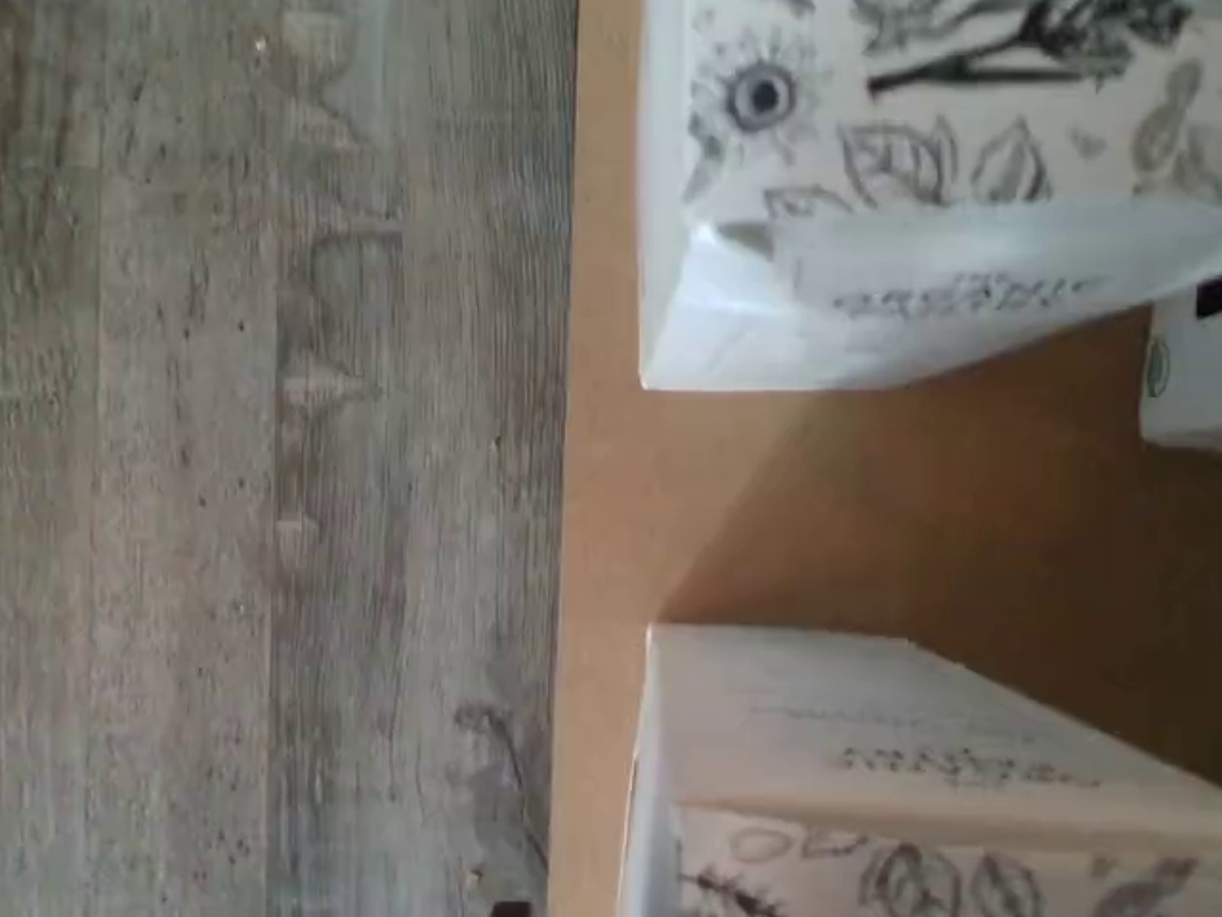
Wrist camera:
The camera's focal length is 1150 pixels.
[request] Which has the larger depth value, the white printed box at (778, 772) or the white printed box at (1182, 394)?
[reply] The white printed box at (1182, 394).
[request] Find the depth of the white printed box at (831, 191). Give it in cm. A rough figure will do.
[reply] 11 centimetres.
